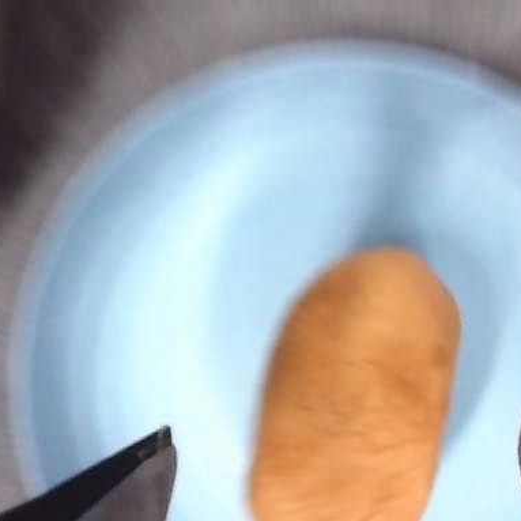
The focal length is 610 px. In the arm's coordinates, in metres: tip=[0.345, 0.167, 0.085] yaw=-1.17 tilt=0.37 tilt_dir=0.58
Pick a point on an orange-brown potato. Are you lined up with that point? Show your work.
Orange-brown potato: pixel (357, 406)
Spot straight below the gripper: (354, 430)
Error right in the picture ≈ 0.001 m
Error up in the picture ≈ 0.005 m
Picture right, in the arm's axes = (cos(yaw), sin(yaw)) = (cos(-1.17), sin(-1.17)) = (0.390, -0.921)
Picture up, in the arm's axes = (-sin(yaw), cos(yaw)) = (0.921, 0.390)
Move = error right × picture right + error up × picture up = 0.001 × (0.390, -0.921) + 0.005 × (0.921, 0.390) = (0.005, 0.001) m
Goal = tip + move = (0.345, 0.167) + (0.005, 0.001) = (0.350, 0.168) m
Length of the move = √(0.005² + 0.001²) = 0.005 m
Lined up (within 0.02 m)? 0.005 < 0.02, so yes
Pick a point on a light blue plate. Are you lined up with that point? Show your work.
Light blue plate: pixel (177, 204)
Spot straight below the gripper: (354, 430)
Error right in the picture ≈ -0.059 m
Error up in the picture ≈ 0.063 m
Picture right, in the arm's axes = (cos(yaw), sin(yaw)) = (cos(-1.17), sin(-1.17)) = (0.390, -0.921)
Picture up, in the arm's axes = (-sin(yaw), cos(yaw)) = (0.921, 0.390)
Move = error right × picture right + error up × picture up = -0.059 × (0.390, -0.921) + 0.063 × (0.921, 0.390) = (0.035, 0.079) m
Goal = tip + move = (0.345, 0.167) + (0.035, 0.079) = (0.380, 0.246) m
Length of the move = √(0.035² + 0.079²) = 0.086 m
Lined up (within 0.02 m)? 0.086 ≥ 0.02, so no
